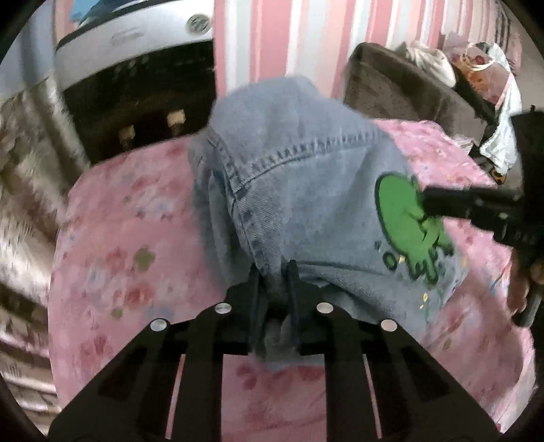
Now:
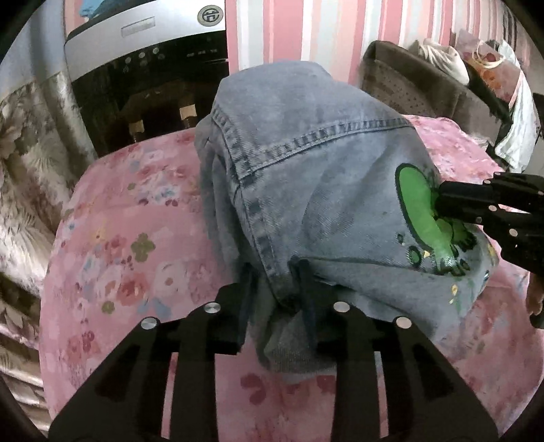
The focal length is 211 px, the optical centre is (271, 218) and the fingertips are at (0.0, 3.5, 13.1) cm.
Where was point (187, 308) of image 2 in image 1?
[189, 311]
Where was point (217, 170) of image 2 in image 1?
[212, 187]
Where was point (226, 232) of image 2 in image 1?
[222, 241]
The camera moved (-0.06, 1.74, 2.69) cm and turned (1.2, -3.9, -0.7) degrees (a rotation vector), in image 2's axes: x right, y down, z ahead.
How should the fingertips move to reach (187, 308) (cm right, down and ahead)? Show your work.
In image 1: (189, 311)
Lens distortion: too large to triangulate
Depth ≈ 13.8 cm
Right of the camera ≈ -6.3 cm
Down from the camera ≈ 6.7 cm
Offset = (right, down, depth) − fingertips = (-6.3, 6.7, 13.8) − (0.0, 3.5, 13.1) = (-6.3, 3.2, 0.7) cm
Between the fingers? no
